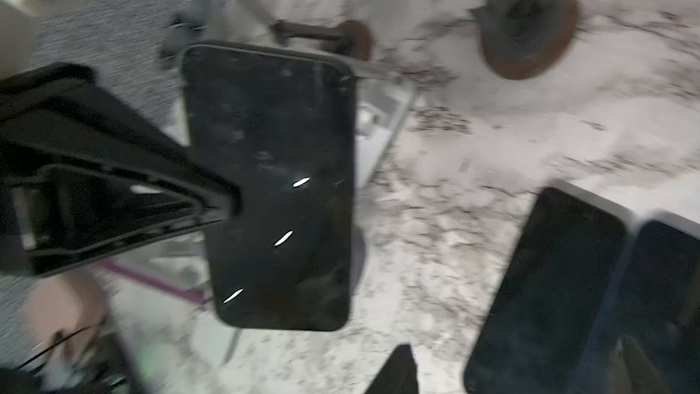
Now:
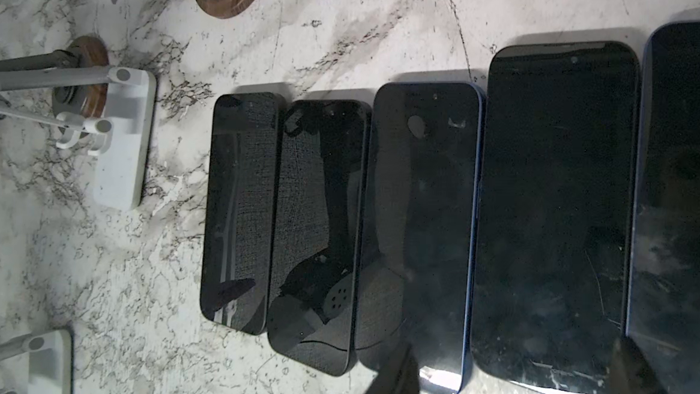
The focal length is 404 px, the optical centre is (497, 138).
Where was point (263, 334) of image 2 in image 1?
[455, 365]
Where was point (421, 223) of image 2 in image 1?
[670, 370]
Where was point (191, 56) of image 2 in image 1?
[456, 89]
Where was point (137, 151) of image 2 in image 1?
[382, 144]
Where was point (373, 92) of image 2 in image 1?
[636, 218]
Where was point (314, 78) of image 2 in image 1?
[582, 173]
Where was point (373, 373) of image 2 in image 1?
out of view
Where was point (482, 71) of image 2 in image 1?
out of view
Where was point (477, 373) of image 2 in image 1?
out of view
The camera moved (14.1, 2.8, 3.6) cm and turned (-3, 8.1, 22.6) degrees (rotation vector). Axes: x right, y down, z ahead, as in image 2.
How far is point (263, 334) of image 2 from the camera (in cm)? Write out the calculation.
Same point in image 1: (455, 365)
Lens distortion: small, but non-square pixels can throw off triangulation
Depth ≈ 26.5 cm
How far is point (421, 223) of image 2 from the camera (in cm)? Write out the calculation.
Same point in image 1: (670, 370)
Lens distortion: small, but non-square pixels can throw off triangulation
Depth ≈ 20.9 cm
